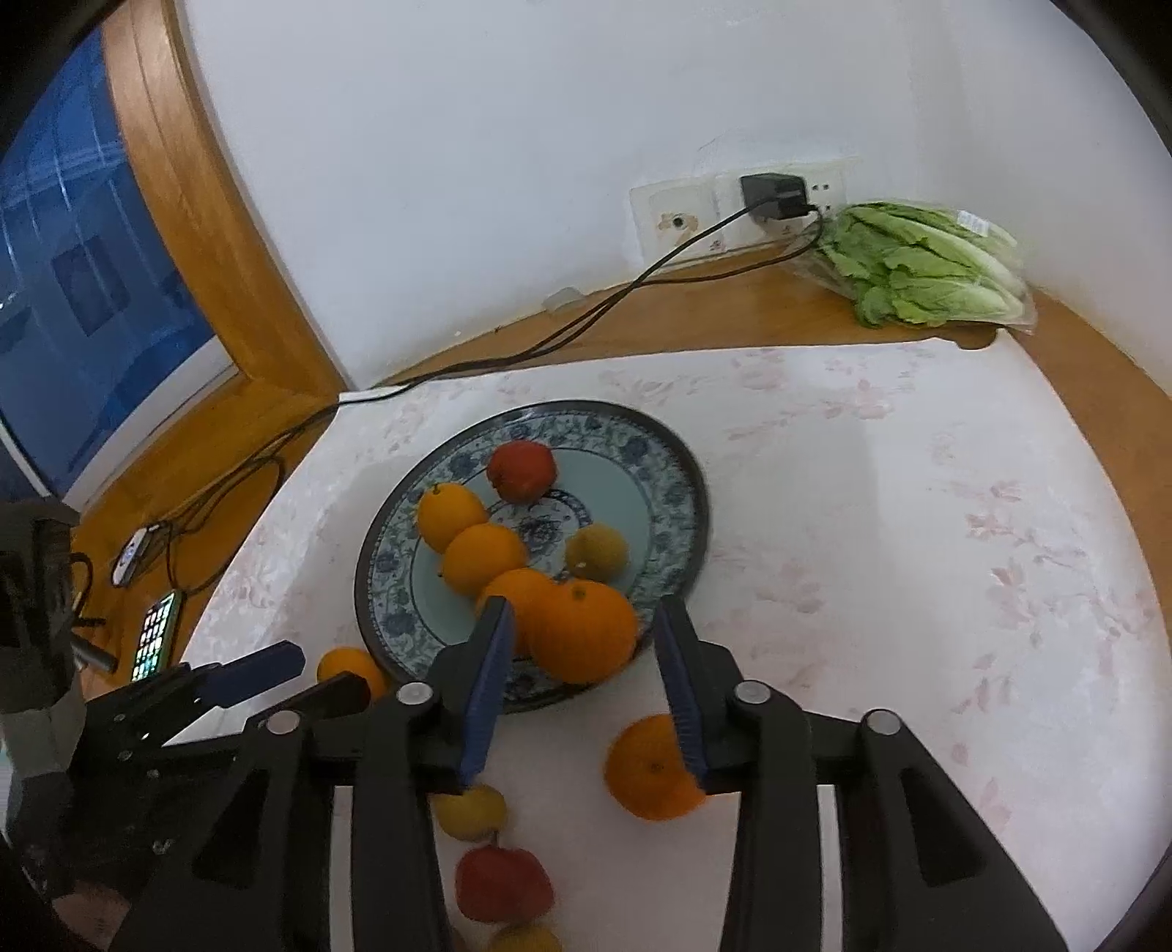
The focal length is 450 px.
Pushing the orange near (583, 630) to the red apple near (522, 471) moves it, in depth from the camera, farther
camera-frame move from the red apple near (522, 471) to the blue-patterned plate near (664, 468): 6.6 cm right, 0.2 cm up and 0.1 cm forward
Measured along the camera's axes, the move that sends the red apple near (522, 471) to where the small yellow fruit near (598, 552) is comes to 3.5 cm right, 3.3 cm down and 3.6 cm back.
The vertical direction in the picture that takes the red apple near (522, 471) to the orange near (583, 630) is down.
